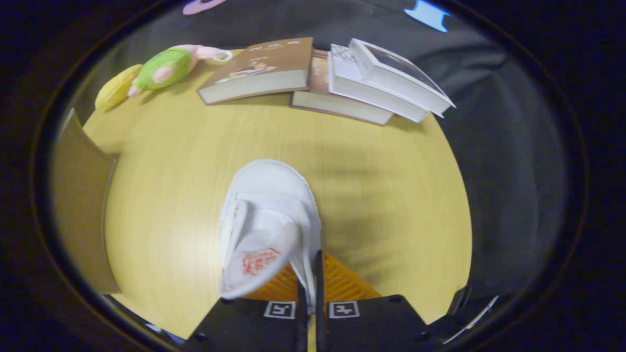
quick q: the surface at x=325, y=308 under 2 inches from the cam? No.
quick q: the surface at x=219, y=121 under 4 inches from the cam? No.
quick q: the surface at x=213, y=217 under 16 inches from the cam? Yes.
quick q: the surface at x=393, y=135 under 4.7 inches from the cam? No.
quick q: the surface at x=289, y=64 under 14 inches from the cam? Yes.
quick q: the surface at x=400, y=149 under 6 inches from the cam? No.
